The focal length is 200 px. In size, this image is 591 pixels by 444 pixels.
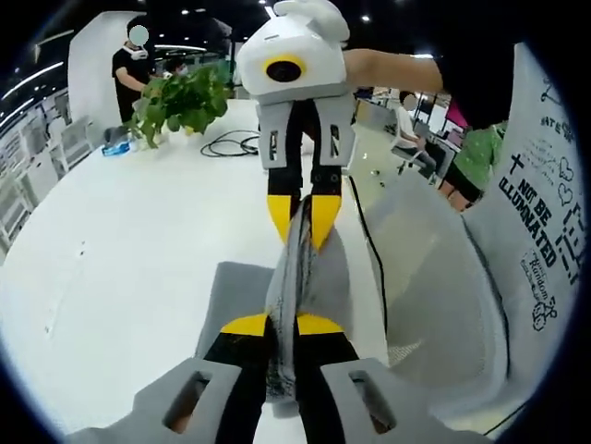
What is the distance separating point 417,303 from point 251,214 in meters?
0.353

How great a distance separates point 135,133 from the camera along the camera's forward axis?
1.658 ft

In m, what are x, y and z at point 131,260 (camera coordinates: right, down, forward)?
(-0.282, 0.063, 0.262)

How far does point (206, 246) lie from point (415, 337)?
1.235 ft

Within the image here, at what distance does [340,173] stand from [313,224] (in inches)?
1.70

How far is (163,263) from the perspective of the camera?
0.906 ft

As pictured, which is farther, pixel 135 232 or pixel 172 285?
pixel 135 232

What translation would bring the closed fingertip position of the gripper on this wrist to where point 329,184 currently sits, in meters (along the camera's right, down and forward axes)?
(0.032, -0.080, 0.017)

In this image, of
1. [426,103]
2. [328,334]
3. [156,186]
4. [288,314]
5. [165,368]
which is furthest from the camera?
[426,103]

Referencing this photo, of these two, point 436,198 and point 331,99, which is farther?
point 436,198

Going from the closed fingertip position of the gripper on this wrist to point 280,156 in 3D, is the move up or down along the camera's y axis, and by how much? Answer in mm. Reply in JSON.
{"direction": "up", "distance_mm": 106}

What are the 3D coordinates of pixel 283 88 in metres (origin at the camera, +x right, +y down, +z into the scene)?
(-0.004, -0.103, 0.122)

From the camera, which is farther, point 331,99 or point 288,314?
point 331,99

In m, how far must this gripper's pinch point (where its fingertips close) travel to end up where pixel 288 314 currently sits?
0.023

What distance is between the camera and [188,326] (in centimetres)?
21.4

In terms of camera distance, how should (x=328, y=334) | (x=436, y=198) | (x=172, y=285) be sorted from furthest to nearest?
(x=436, y=198), (x=172, y=285), (x=328, y=334)

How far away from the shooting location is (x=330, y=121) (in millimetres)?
137

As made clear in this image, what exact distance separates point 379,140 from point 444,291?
4.657 meters

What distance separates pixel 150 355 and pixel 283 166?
286 millimetres

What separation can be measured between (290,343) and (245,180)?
1.456 feet

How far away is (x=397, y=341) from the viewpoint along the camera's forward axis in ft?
0.760

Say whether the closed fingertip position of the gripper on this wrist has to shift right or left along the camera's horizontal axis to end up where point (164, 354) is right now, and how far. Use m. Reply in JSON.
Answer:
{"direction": "left", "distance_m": 0.161}

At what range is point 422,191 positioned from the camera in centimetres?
31.6

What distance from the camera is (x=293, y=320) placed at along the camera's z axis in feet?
0.323

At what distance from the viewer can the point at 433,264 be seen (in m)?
0.253

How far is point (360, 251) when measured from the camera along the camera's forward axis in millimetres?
367

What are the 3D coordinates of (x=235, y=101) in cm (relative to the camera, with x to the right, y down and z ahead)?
(-45.2, -103.0, 135.5)
